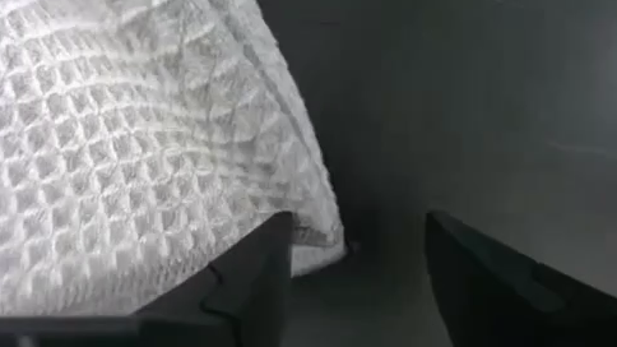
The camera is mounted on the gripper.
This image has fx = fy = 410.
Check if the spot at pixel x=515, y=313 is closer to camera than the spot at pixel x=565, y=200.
Yes
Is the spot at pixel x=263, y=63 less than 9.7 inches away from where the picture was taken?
Yes
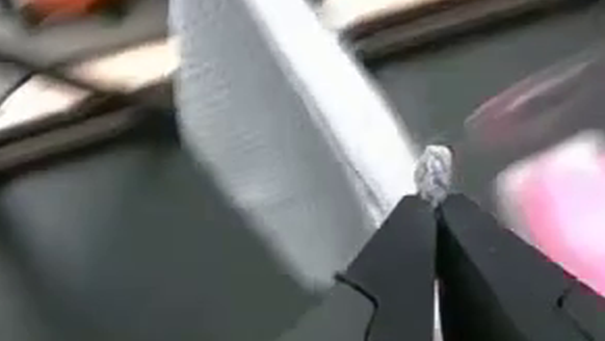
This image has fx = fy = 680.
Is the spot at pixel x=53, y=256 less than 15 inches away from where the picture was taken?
No
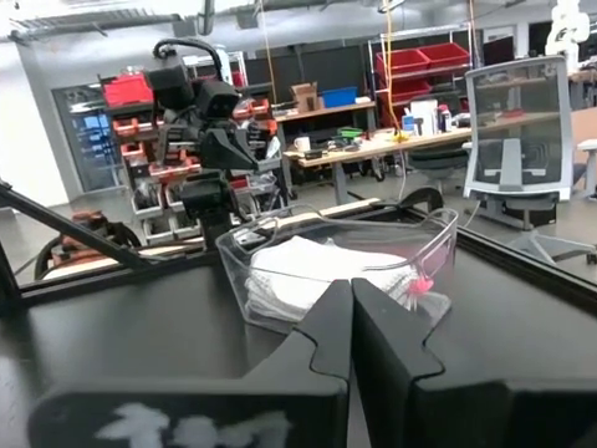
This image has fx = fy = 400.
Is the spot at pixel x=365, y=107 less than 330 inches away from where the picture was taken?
Yes
